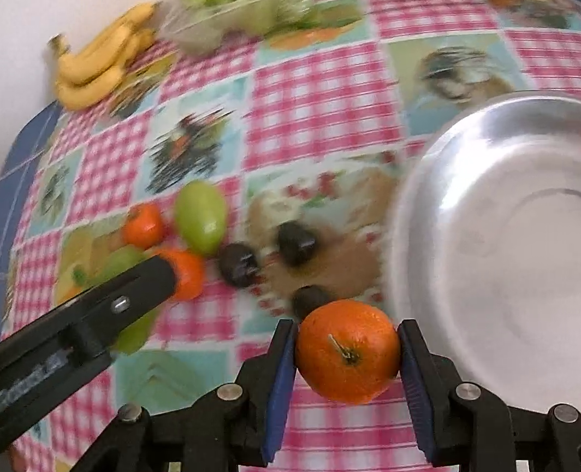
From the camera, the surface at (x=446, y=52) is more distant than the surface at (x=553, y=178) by 6.9 centimeters.
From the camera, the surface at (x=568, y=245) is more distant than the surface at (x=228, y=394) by 7.3 centimeters.
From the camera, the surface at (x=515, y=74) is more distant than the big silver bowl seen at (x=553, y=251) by 5.2 centimeters.
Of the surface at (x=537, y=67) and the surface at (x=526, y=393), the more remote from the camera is the surface at (x=537, y=67).
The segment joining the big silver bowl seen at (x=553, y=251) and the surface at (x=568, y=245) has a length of 1.2 centimeters.
